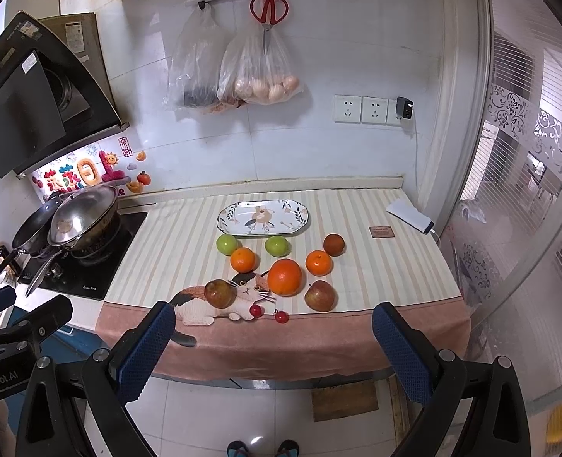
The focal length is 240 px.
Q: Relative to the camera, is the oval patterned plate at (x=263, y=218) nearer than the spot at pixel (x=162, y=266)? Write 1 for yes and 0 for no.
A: 0
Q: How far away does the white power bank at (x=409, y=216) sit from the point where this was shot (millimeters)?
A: 709 millimeters
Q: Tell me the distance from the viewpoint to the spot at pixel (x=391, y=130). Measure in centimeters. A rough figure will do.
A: 70 centimeters
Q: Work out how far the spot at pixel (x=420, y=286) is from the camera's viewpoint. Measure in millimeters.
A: 528 millimeters
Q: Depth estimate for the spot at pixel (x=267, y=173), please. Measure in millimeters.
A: 831 millimeters
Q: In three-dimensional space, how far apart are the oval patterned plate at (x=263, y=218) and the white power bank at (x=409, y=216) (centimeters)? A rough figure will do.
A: 48 centimeters
